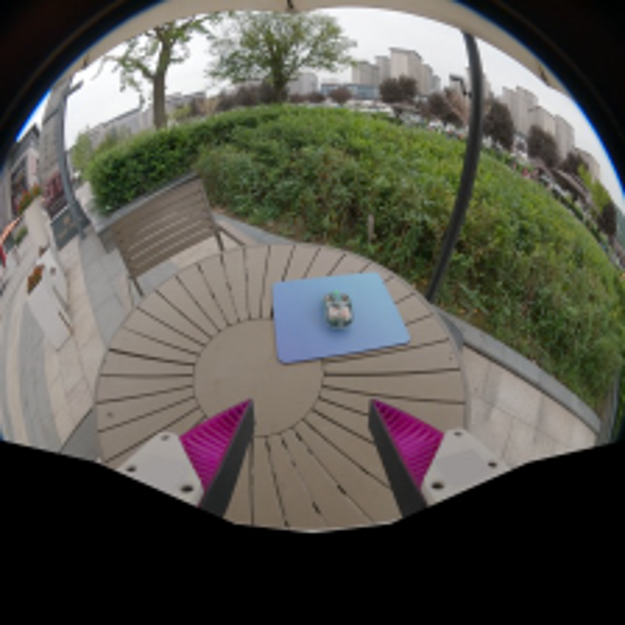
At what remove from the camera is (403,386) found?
1.319 ft

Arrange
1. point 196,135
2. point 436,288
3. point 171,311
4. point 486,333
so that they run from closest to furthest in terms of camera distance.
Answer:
1. point 171,311
2. point 436,288
3. point 486,333
4. point 196,135

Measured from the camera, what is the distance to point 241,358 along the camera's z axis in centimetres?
44.4

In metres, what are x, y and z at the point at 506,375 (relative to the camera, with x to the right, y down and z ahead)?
(1.272, 0.418, 1.176)

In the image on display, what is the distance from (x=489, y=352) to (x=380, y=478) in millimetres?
1412

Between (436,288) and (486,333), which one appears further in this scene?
(486,333)

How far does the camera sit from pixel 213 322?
0.501m

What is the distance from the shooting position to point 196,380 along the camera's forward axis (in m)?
0.407

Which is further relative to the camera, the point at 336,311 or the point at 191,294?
the point at 191,294

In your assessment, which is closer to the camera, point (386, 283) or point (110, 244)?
point (386, 283)

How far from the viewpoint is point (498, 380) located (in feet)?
3.808

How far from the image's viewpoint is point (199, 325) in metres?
0.495

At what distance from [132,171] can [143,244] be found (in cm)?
247.4

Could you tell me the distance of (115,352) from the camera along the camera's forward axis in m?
0.431

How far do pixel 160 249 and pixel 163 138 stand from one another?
2.699 meters

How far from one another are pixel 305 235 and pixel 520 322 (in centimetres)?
182.8

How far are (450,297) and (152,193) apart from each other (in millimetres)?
3437

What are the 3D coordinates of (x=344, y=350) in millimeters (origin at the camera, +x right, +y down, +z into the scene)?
(59, 72, 451)

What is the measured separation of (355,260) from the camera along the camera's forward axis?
63.9cm

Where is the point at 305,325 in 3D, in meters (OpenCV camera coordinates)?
(-0.015, 0.027, 0.491)

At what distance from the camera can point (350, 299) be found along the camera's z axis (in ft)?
1.759

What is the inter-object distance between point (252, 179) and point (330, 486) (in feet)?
8.157

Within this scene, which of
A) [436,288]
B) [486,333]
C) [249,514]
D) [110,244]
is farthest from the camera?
[110,244]
